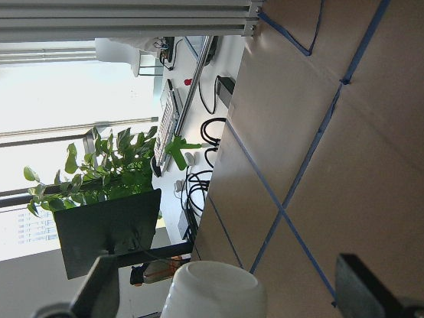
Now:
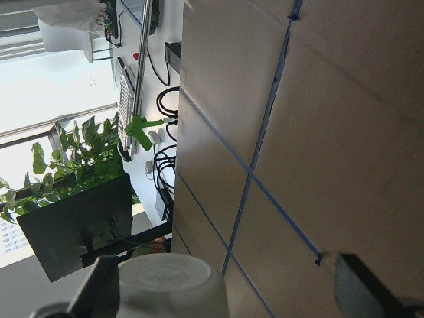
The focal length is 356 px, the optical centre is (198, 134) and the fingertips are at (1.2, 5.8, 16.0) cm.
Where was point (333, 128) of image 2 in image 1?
[367, 184]
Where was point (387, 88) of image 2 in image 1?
[422, 157]
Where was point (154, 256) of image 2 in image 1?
[210, 263]
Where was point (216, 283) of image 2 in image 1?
[261, 291]
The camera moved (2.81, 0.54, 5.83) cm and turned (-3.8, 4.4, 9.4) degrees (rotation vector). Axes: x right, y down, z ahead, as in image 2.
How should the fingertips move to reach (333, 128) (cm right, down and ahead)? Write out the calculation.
Match in image 1: (367, 184)
Lens distortion: small
With the camera's turn undone = (367, 184) rotated by (3.8, -4.4, -9.4) degrees = (338, 134)
Shift in y = 134 - 128 = 6 px, too small to triangulate
Depth by eye ≈ 37.4 cm
Right of the camera = (x - centre x) · depth / focal length = (333 - 198) · 37.4 / 356 = 14.2 cm
Down from the camera = (y - centre y) · depth / focal length = (128 - 134) · 37.4 / 356 = -0.6 cm
From the fingertips = (right, down, depth) - fingertips = (14.2, -0.6, 37.4) - (1.2, 5.8, 16.0) = (13.0, -6.4, 21.4) cm
Is that point where the fingertips would close? no
